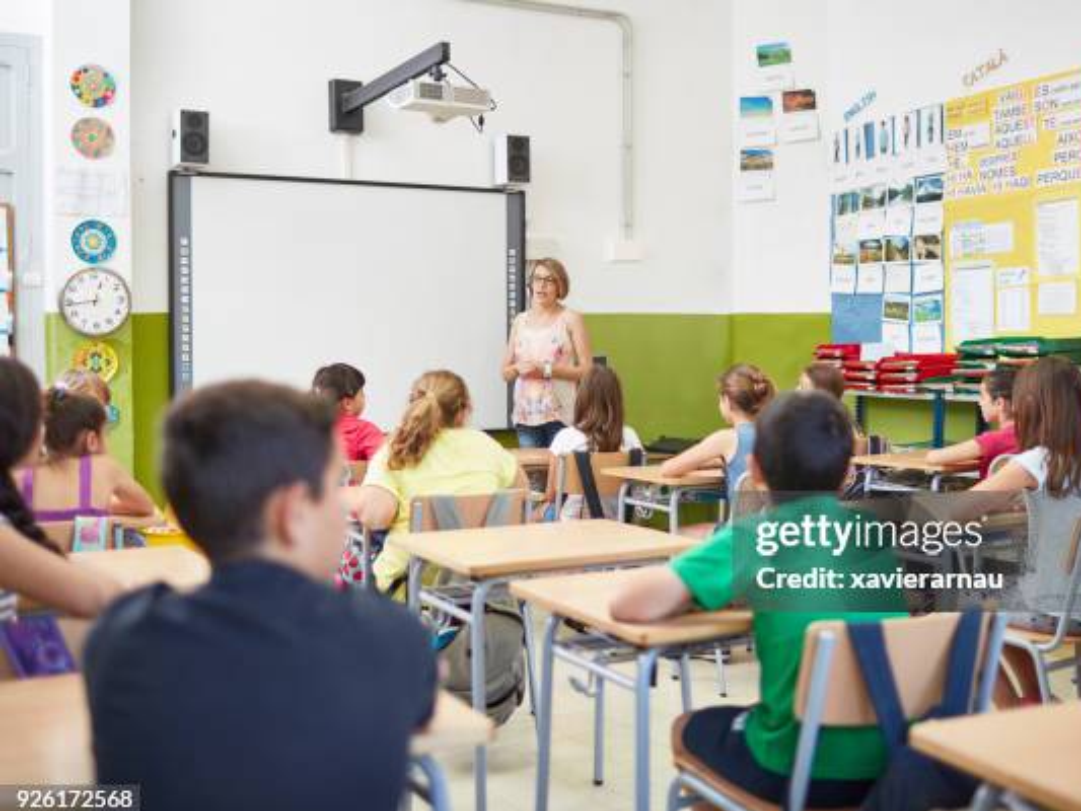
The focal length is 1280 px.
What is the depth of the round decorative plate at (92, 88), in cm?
596.1
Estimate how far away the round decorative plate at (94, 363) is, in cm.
607.4
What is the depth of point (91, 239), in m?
6.012
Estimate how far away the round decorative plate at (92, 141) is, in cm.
598.4
